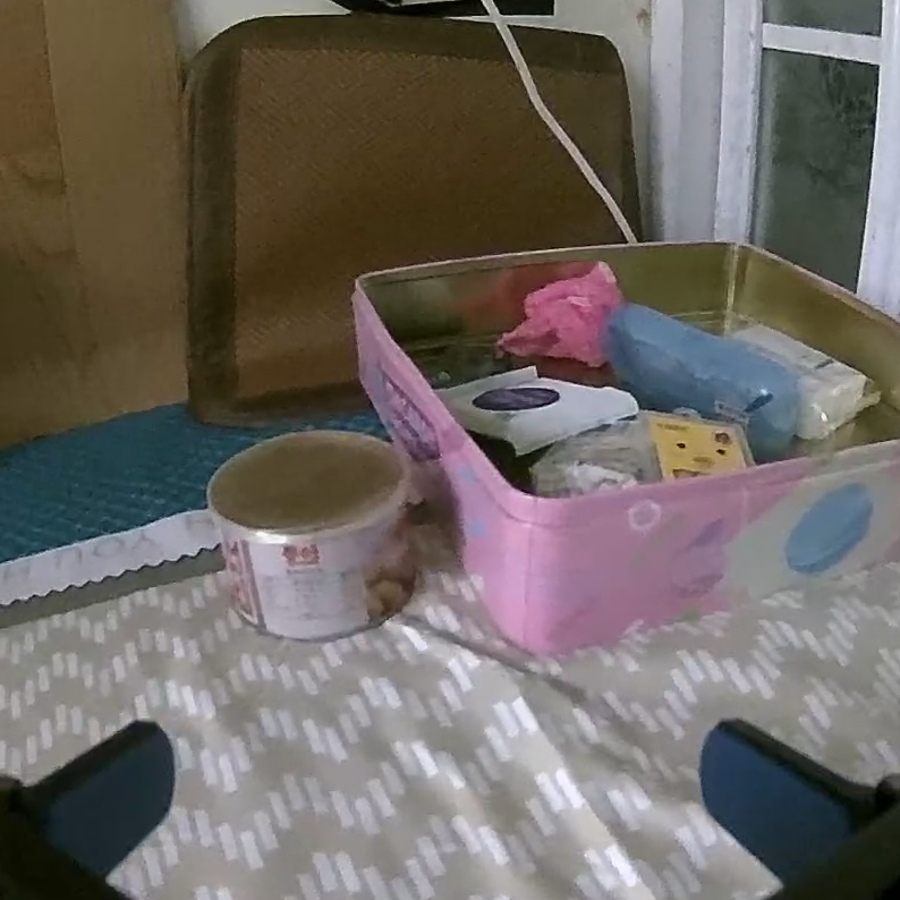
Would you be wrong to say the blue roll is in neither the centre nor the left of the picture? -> no
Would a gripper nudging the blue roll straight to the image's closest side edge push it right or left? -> right
